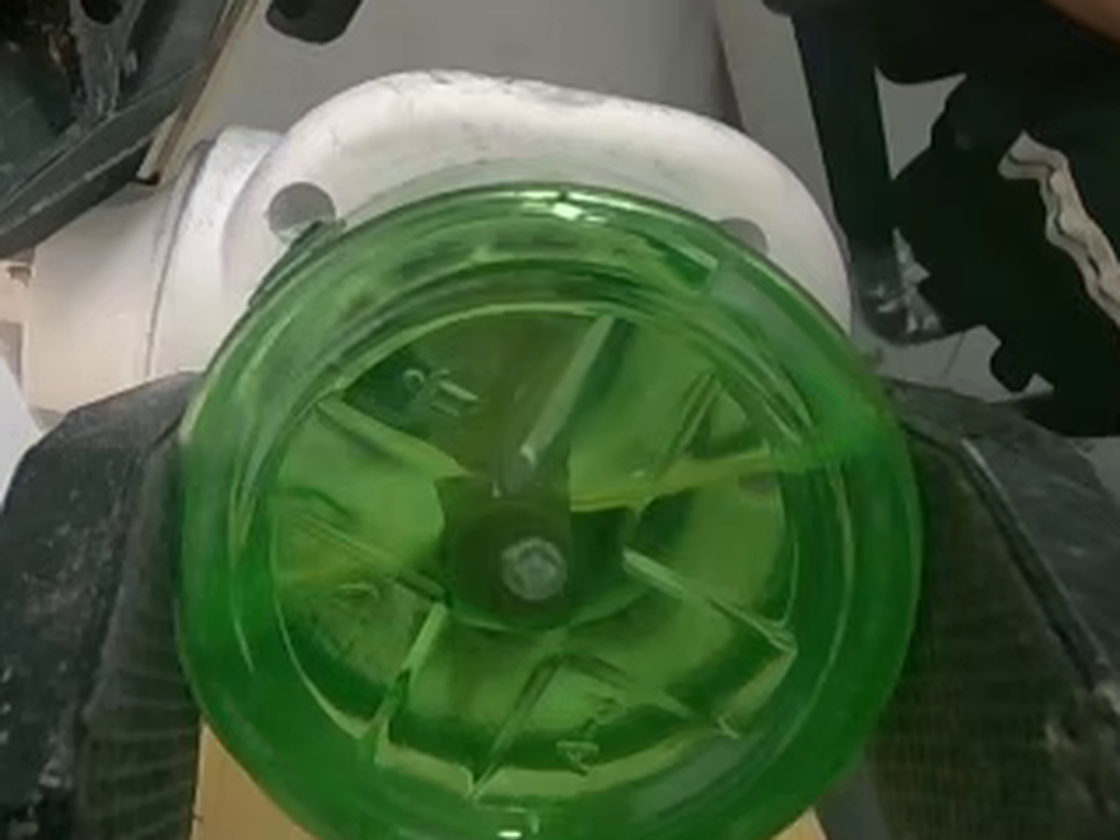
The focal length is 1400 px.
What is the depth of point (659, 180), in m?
0.10
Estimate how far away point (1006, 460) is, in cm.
7.7
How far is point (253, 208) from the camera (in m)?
0.11
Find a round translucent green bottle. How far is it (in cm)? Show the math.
Position in the image: (554, 537)
Edge pixels: (183, 547), (918, 547)
Span in pixels = 918 − 183 = 735 px
Actual span ≈ 4.2 cm
Depth = focal length × actual span / span in pixels = 1400 × 4.2 / 735 = 8.0 cm
